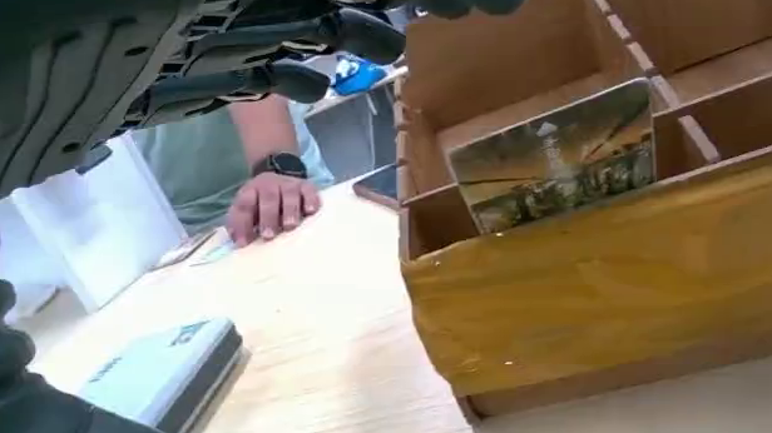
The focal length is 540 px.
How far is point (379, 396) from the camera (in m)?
0.237
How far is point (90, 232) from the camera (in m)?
0.586
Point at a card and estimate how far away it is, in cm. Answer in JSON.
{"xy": [554, 160], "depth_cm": 14.7}
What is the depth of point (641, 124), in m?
0.140
